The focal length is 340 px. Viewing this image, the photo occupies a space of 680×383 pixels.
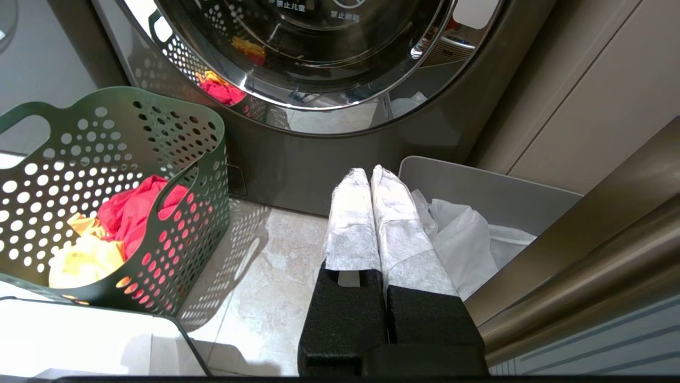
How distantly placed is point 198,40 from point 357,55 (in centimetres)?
24.7

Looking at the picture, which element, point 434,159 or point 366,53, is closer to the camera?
point 366,53

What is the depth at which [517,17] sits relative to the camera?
17.39 inches

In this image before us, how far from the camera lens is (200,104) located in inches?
25.13

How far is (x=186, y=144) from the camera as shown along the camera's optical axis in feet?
2.36

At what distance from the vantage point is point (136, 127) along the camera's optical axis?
2.312 feet

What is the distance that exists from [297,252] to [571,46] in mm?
641

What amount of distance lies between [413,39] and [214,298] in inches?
24.75

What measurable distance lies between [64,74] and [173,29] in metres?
0.33

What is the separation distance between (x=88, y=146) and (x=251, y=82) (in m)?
0.35

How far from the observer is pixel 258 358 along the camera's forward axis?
672 mm

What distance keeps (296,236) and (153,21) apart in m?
0.52

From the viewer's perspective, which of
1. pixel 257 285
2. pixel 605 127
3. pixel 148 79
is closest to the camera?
pixel 605 127

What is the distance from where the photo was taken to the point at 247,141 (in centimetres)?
69.8

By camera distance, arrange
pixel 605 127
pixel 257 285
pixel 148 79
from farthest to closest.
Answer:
pixel 257 285 → pixel 148 79 → pixel 605 127

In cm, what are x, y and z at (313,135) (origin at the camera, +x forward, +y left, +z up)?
(64.5, 5.4, 10.0)

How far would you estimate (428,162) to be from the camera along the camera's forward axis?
2.051 feet

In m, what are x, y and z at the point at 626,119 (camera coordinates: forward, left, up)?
(0.486, -0.402, 0.097)

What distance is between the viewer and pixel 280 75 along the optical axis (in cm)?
55.7

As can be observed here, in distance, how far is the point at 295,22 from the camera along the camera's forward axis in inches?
19.15

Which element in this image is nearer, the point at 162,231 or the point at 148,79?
the point at 162,231

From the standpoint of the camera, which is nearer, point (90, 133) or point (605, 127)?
point (605, 127)

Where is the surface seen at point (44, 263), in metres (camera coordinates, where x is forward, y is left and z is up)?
(0.610, 0.531, -0.132)
